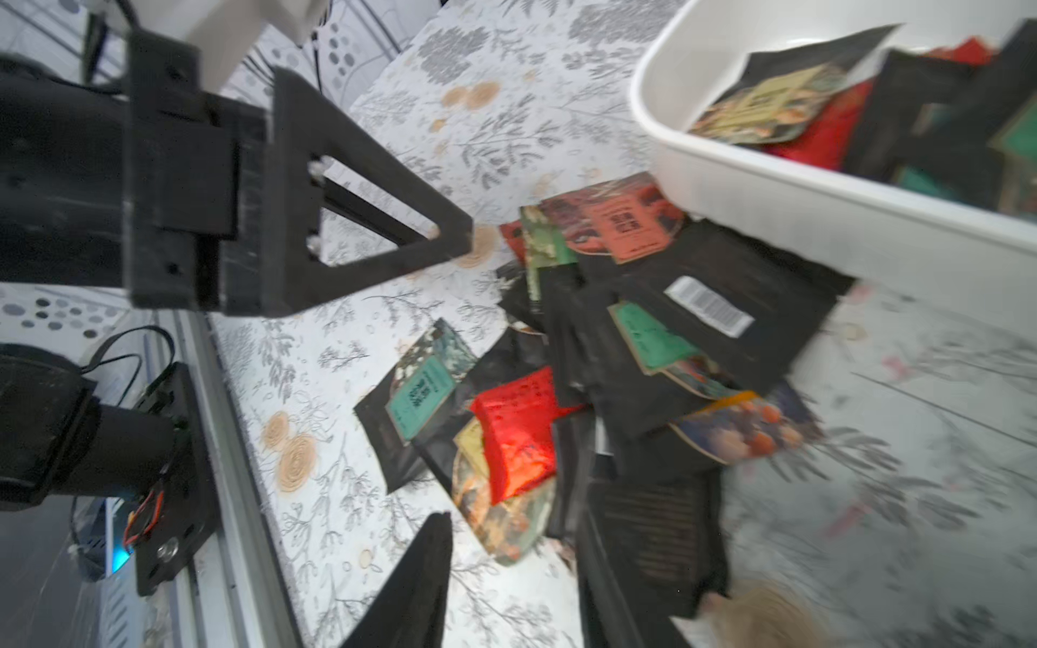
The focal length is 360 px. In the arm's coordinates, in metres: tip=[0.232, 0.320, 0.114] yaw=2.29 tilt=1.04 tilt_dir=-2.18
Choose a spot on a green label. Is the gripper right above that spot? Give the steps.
Green label: pixel (426, 387)
Where the gripper would land: (594, 542)
Error right in the picture ≈ -0.099 m
Error up in the picture ≈ 0.083 m
Picture right, in the arm's axes = (cos(yaw), sin(yaw)) = (cos(2.29), sin(2.29)) = (-0.659, 0.752)
Picture up, in the arm's axes = (-sin(yaw), cos(yaw)) = (-0.752, -0.659)
Move = error right · picture right + error up · picture up = -0.099 · (-0.659, 0.752) + 0.083 · (-0.752, -0.659) = (0.003, -0.129) m
Target = tip + move = (0.232, 0.320) + (0.003, -0.129) = (0.235, 0.191) m
Distance to move = √(0.003² + (-0.129)²) = 0.129 m
Lined up (within 0.02 m)? 0.129 ≥ 0.02, so no
